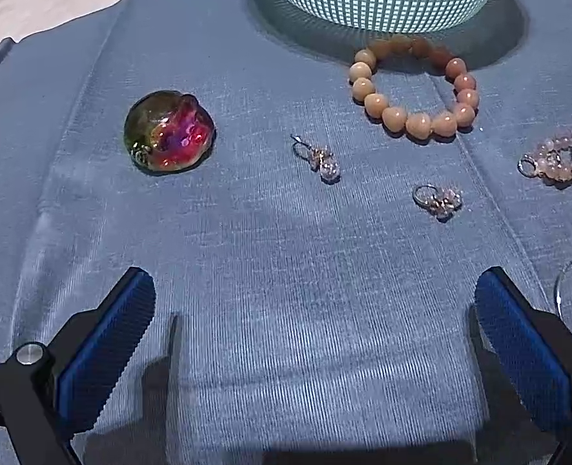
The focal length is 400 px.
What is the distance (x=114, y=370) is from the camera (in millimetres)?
88

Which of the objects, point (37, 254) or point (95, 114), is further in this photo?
point (95, 114)

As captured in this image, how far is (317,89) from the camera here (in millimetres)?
194

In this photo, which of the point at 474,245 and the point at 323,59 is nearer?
the point at 474,245

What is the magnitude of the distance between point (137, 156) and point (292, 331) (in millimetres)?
108

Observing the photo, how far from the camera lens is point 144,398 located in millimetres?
126

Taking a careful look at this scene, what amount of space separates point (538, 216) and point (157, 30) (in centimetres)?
25.9

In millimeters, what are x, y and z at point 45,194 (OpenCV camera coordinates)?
(-120, -13, 172)

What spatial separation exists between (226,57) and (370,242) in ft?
0.467

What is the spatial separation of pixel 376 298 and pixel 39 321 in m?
0.135

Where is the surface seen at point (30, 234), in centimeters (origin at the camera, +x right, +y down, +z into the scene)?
(-12.3, 0.7, 16.4)

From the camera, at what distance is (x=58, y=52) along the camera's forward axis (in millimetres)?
256

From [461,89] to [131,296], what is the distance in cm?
17.8

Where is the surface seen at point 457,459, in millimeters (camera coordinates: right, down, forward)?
(52, 76, 105)

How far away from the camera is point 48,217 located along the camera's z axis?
165 millimetres

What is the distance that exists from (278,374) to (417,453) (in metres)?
0.053

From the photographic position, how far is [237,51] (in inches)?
8.54

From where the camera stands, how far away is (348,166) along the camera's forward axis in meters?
0.170

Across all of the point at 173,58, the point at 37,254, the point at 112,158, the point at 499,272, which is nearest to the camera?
the point at 499,272

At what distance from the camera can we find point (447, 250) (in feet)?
0.470

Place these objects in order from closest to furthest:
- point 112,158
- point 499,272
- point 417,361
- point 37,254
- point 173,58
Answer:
point 499,272, point 417,361, point 37,254, point 112,158, point 173,58

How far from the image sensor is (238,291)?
145 mm
